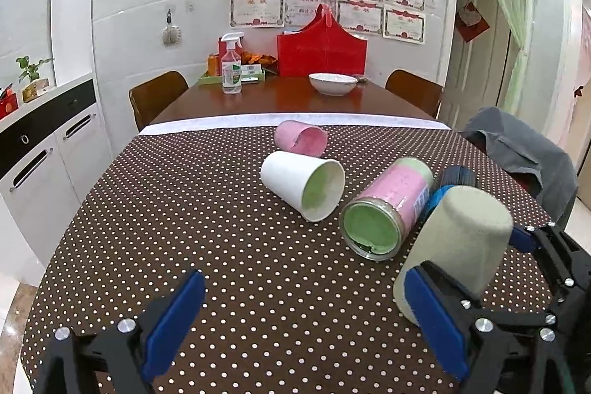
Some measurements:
<question>Suppose one were moved onto the camera's line of sight to the other, both keeping their distances. Which of the pink-green canister or the pink cup at (300, 137) would do the blocking?
a: the pink cup
b: the pink-green canister</question>
<answer>b</answer>
<question>Measuring distance in pixels from the image's bottom edge, which of the pink-green canister or the pink cup at (300, 137) is farther?
a: the pink-green canister
b: the pink cup</question>
<answer>b</answer>
